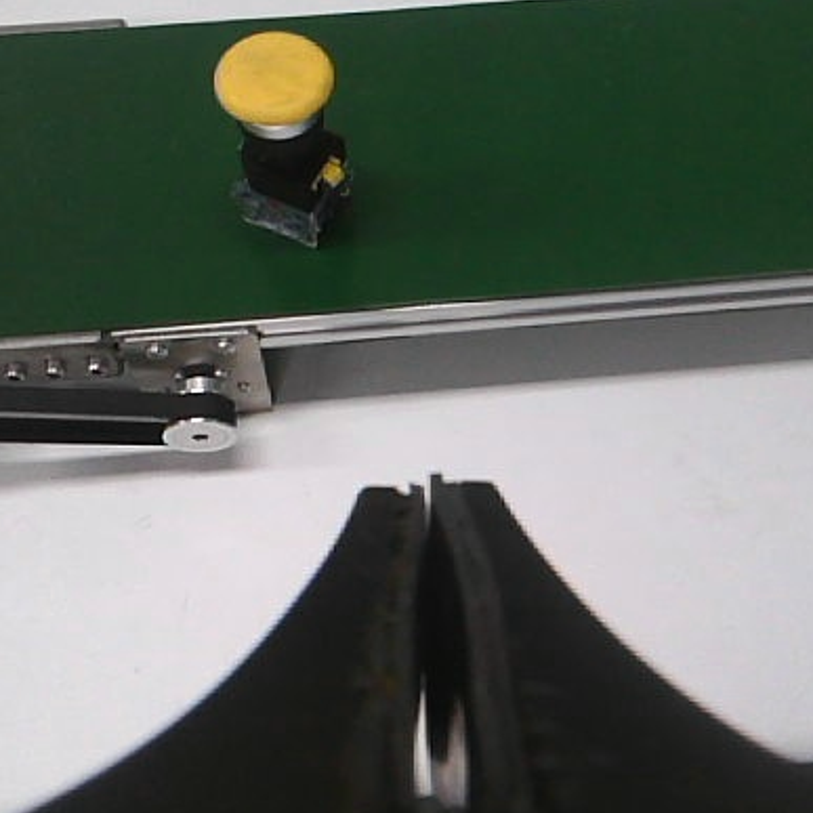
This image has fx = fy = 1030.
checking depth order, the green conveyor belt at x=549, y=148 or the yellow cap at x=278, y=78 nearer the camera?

the yellow cap

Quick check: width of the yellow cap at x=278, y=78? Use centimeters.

3.8 centimeters

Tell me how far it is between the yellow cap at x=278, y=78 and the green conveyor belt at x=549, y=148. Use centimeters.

12.2 centimeters

